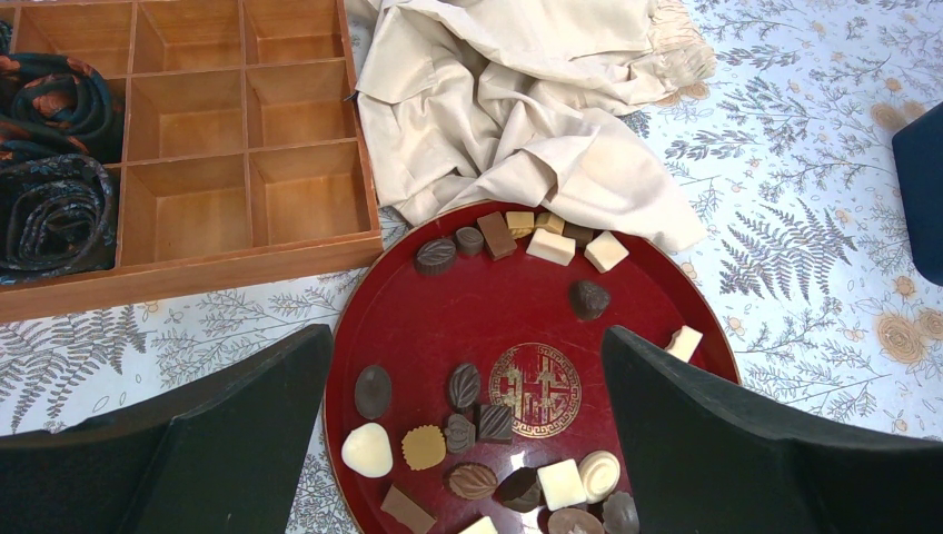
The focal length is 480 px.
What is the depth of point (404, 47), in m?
0.381
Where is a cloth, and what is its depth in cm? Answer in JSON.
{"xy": [57, 189], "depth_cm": 32.6}
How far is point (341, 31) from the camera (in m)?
0.416
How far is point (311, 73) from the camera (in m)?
0.402
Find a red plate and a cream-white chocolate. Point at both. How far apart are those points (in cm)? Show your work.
Red plate: pixel (486, 316), depth ≈ 37.2 cm
Cream-white chocolate: pixel (601, 470), depth ≈ 32.5 cm
Gap across the image ≈ 12.7 cm
Depth gap = 37.2 - 32.5 = 4.7 cm
Distance = √(gap across the image² + depth gap²) = √(12.7² + 4.7²) = 13.5 cm
